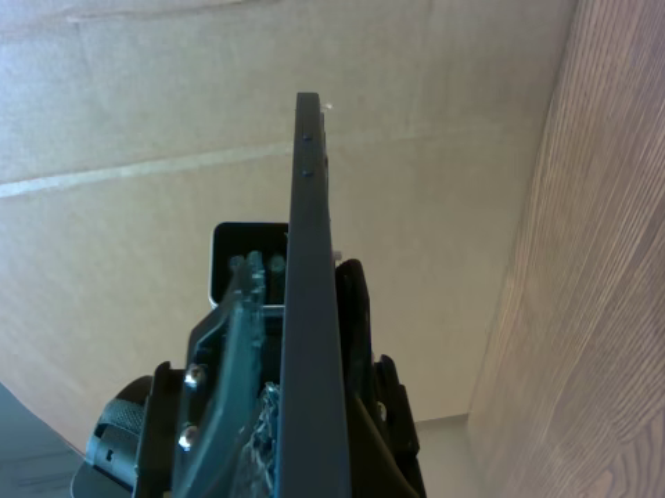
From the lens, the surface at <89, 336> is about 60.9 cm away.
In camera coordinates, the surface at <112, 79> has a depth of 38.4 cm.
From the surface at <402, 345> to the surface at <112, 79> it is 53.1 cm.
The offset in depth of the surface at <608, 335> relative to the surface at <614, 96> is 6.2 cm.
